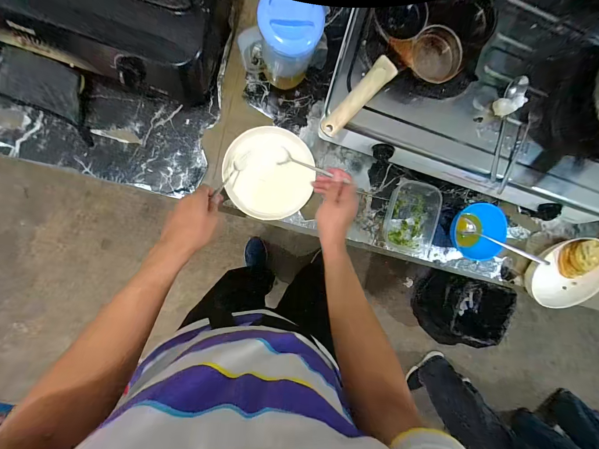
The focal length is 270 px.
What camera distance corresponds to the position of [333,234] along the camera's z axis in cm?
49.0

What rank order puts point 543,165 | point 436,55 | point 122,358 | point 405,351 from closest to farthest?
point 122,358 < point 436,55 < point 543,165 < point 405,351

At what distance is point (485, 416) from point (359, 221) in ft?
4.15

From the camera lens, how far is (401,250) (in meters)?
0.65

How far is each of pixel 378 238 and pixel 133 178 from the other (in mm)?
555

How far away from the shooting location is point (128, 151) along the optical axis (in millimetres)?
566

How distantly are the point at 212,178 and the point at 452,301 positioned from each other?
115.3 centimetres

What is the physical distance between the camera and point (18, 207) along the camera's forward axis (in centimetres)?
125.8

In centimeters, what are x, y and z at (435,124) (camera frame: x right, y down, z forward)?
(26.2, -19.4, 52.5)

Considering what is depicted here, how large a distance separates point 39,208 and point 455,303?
1.95 m

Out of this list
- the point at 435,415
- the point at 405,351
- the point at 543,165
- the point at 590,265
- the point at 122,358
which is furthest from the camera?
the point at 405,351

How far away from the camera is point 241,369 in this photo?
0.30 m

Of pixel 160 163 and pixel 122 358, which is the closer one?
pixel 122 358

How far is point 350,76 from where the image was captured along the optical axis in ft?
1.60

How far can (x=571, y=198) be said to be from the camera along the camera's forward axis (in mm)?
642

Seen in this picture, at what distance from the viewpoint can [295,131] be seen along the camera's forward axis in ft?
1.99

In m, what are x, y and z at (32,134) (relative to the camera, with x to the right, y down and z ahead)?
(-0.530, -0.179, 0.541)

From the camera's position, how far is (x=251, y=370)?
0.30 meters

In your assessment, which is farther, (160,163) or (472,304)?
(472,304)

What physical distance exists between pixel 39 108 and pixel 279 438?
711 mm

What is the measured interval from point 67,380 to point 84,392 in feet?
0.07

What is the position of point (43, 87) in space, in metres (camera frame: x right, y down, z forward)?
(-0.488, -0.263, 0.519)

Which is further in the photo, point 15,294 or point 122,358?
point 15,294
